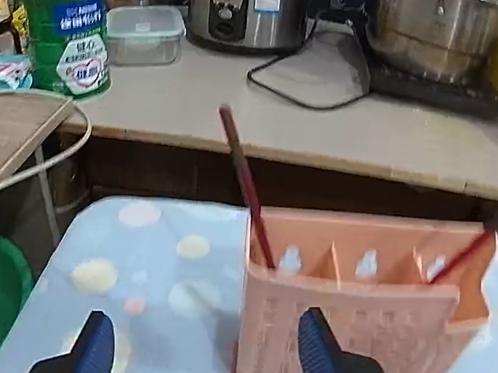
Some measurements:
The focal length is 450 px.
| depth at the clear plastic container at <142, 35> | 732 millimetres. |
